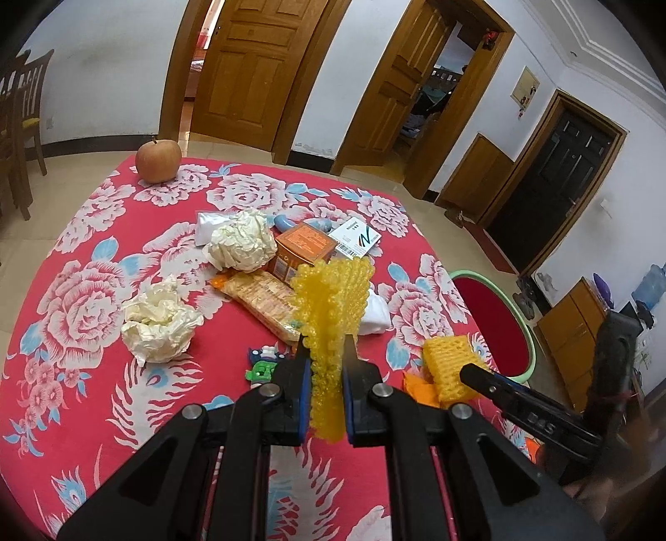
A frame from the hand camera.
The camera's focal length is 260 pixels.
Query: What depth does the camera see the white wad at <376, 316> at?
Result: The white wad at <376, 316> sits about 210 mm away.
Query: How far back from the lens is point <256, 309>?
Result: Somewhere near 197 mm.
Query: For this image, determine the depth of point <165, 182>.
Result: Roughly 295 mm from the viewpoint.
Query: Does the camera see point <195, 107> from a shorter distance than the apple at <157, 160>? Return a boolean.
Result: false
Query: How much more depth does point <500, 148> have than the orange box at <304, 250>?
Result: My estimate is 1704 mm.
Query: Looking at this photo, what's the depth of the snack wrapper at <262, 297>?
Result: That's 204 mm.
